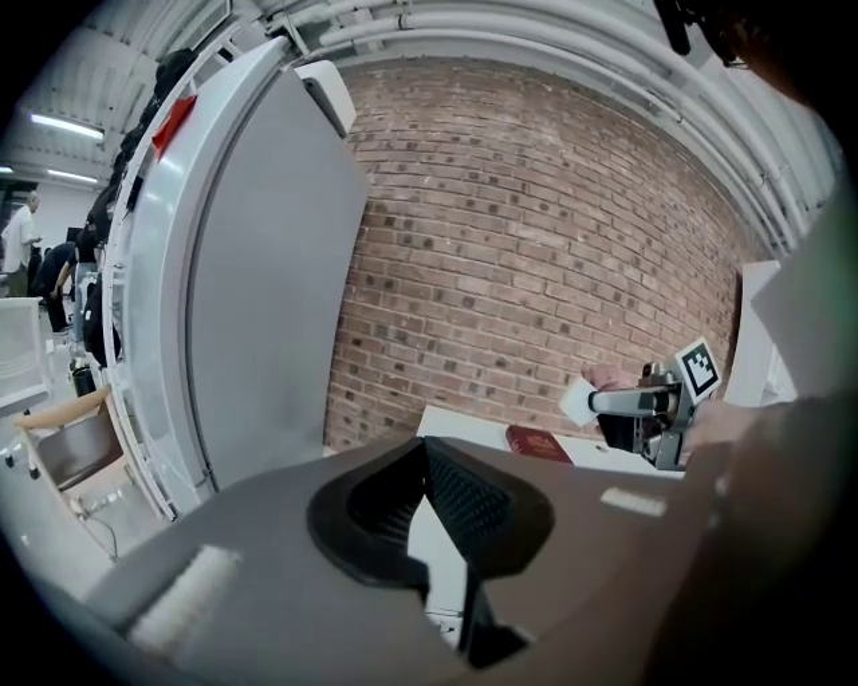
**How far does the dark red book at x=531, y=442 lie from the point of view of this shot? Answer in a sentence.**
It's about 539 millimeters away.

